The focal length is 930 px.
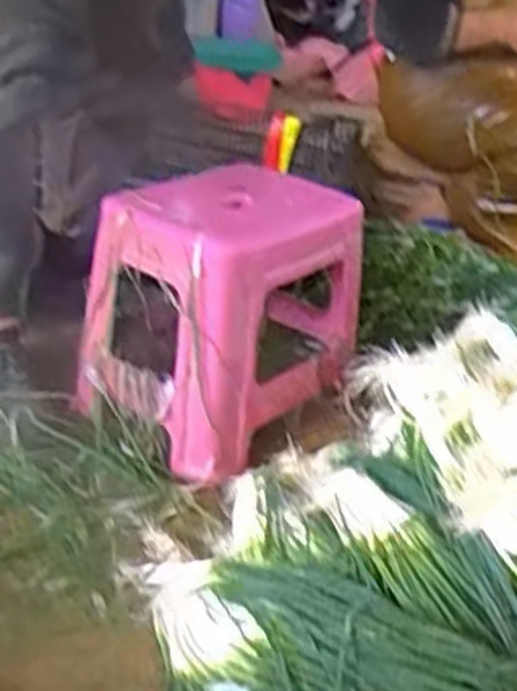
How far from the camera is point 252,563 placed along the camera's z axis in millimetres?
988

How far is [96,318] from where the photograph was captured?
4.072 feet

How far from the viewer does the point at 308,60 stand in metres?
2.667

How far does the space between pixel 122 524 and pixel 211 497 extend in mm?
128

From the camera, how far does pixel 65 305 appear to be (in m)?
1.526

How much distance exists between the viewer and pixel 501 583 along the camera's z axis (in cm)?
93.3

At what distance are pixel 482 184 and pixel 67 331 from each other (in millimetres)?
815

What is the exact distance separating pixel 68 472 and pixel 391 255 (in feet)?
2.328

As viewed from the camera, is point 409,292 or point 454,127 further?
point 454,127

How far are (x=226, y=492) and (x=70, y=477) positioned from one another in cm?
19.6

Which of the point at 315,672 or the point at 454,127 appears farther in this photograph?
the point at 454,127

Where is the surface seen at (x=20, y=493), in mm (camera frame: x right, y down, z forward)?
(-289, 180, 1113)

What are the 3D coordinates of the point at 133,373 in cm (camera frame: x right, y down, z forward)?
(-16.7, 3.9, 124.3)

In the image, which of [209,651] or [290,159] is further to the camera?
[290,159]

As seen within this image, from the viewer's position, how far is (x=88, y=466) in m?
1.178

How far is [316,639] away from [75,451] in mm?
442

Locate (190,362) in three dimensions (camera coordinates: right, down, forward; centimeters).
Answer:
(-8.3, 2.2, 112.9)

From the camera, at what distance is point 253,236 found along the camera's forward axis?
3.746ft

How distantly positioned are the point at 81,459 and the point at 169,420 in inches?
4.98

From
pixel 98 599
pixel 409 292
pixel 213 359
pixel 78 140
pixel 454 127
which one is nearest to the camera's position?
pixel 98 599

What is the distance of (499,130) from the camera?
5.795ft

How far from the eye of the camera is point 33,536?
1.047 meters

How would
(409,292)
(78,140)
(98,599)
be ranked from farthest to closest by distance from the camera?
(409,292) → (78,140) → (98,599)
